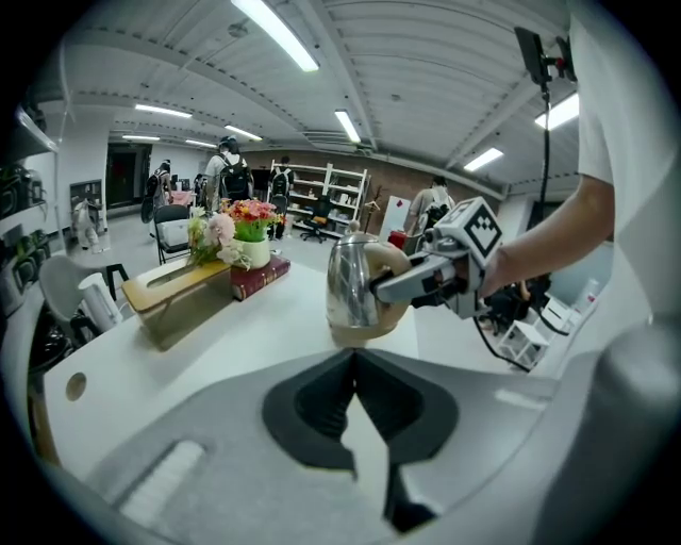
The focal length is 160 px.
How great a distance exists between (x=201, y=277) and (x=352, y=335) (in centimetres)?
30.6

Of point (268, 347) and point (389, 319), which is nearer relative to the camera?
point (389, 319)

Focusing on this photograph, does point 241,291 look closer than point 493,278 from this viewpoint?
No

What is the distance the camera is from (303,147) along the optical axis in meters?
4.061

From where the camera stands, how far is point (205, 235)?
27.1cm

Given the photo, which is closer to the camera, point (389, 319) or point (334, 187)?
point (389, 319)

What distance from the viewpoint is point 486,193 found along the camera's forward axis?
10.834 feet

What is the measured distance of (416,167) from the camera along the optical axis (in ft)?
11.877

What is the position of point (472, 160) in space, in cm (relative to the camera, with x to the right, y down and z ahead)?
(237.9, -213.1, 221.7)

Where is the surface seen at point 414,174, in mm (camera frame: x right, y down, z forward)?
(1806, -2667, 3795)

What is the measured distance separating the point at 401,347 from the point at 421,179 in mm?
4744

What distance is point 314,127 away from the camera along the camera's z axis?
3234mm

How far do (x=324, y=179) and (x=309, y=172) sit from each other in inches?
21.52

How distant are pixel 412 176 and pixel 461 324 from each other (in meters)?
3.829

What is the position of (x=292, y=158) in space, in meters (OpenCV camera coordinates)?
(-1.804, -3.664, 4.372)

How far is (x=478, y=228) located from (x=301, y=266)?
571 millimetres

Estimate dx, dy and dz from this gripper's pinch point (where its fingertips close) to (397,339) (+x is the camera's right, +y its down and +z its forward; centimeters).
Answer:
(11.6, 11.6, 26.5)

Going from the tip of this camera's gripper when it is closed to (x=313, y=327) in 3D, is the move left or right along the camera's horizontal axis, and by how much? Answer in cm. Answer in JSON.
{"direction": "left", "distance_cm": 8.8}

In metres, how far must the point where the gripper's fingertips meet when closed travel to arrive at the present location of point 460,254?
0.155

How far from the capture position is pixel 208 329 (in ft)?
0.833

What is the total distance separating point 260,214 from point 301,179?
16.077 feet

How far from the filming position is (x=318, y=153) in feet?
13.771

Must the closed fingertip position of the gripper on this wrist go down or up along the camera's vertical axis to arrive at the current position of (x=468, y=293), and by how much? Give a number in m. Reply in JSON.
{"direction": "up", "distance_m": 0.025}

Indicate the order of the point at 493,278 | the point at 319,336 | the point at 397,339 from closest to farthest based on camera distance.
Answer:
1. the point at 493,278
2. the point at 319,336
3. the point at 397,339

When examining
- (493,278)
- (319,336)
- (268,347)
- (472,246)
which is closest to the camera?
(472,246)

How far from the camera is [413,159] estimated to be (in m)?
3.701

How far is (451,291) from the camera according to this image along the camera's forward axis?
0.203 metres
